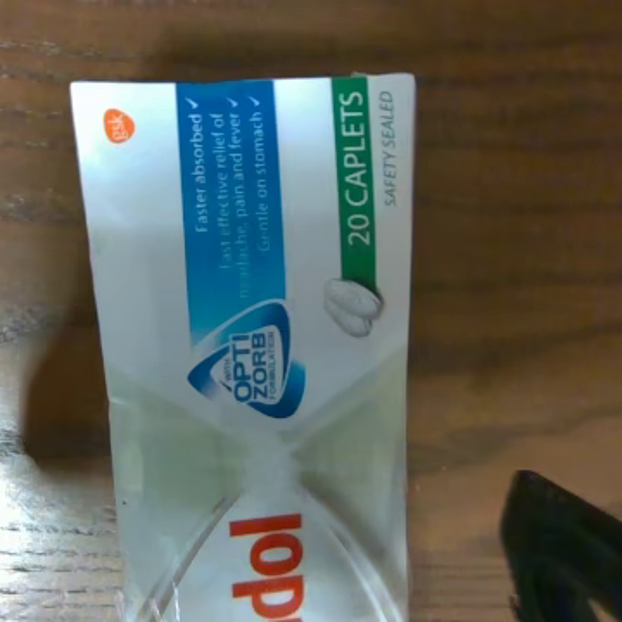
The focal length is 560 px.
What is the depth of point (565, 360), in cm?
11.9
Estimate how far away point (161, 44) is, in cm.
10.5
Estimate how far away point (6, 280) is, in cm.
10.9
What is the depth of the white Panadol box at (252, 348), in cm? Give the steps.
Actual size ≈ 4.5 cm
Opposite edges: (104, 348), (406, 348)
Size in pixels = 406 - 104 = 302 px
Depth = focal length · actual size / size in pixels = 560 · 4.5 / 302 = 8.3 cm
